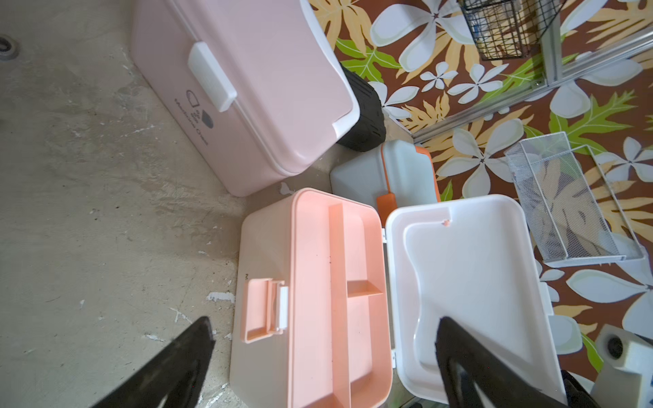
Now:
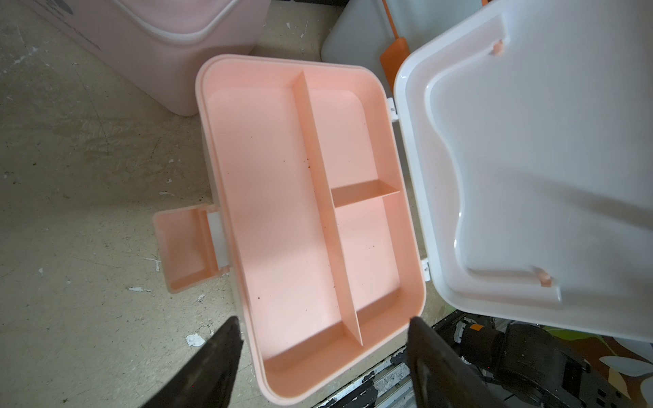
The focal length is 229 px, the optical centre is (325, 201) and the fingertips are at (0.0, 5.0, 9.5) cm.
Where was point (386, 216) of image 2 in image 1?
[369, 310]
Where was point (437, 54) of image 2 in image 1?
[413, 214]
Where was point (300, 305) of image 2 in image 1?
[309, 372]
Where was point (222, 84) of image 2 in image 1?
[302, 200]
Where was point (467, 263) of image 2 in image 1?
[420, 358]
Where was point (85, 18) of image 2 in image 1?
[219, 133]
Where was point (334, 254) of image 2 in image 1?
[338, 334]
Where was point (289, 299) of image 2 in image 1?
[303, 365]
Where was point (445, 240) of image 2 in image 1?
[407, 337]
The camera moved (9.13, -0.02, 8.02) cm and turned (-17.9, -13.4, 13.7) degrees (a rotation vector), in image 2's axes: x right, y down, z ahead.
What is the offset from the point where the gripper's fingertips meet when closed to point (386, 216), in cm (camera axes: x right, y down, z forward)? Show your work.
Same point in image 1: (369, 310)
Lens distortion: small
With the camera's turn undone = (369, 310) rotated by (17.9, 13.4, -13.7) degrees = (438, 218)
Parallax in x = 438 - 386 = 52 px
Pixels from centre = 438 - 325 = 113 px
Depth = (focal length * move right - pixels from centre * move ahead) / parallax = (229 * 9.13 - 113 * 8.02) / 52 = (2090.77 - 906.26) / 52 = 1184.51 / 52 = 22.8 cm
Right of the camera ~ 6.1 cm
Down from the camera ~ 1.3 cm
Offset = (right, down, depth) - fingertips = (6.1, 1.3, 22.8) - (0.0, 5.0, 9.5) = (6.1, -3.7, 13.3) cm
Would closing now pinch that exact spot? no
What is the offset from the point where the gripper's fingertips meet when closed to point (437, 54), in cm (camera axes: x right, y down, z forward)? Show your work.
Same point in image 1: (413, 214)
Lens distortion: small, but non-square pixels can throw off triangulation
Estimated depth ~ 19.4 cm
Right of the camera ~ 9.6 cm
Down from the camera ~ -11.7 cm
Offset = (right, down, depth) - fingertips = (9.6, -11.7, 19.4) - (0.0, 5.0, 9.5) = (9.6, -16.7, 9.9) cm
Would closing now pinch that exact spot? no
